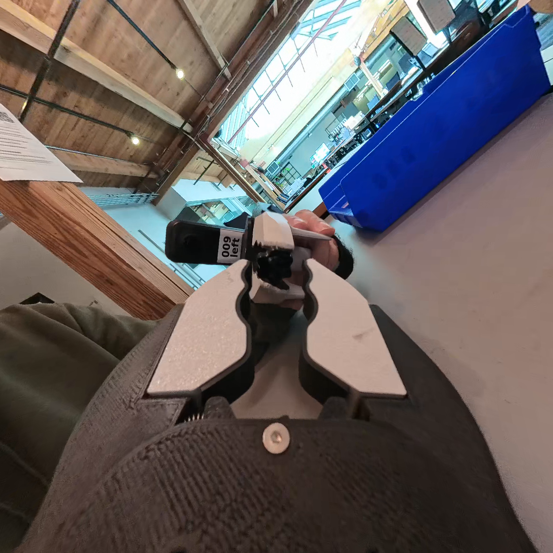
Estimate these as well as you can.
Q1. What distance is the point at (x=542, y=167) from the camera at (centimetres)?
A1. 20.8 cm

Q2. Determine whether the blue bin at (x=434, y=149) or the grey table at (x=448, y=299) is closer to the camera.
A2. the grey table

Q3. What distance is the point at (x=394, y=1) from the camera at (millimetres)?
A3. 4516 mm

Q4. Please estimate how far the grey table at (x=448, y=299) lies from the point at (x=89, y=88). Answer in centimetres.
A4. 435.4 cm

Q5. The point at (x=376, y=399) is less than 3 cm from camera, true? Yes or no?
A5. no

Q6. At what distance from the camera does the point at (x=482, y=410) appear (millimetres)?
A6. 115 mm

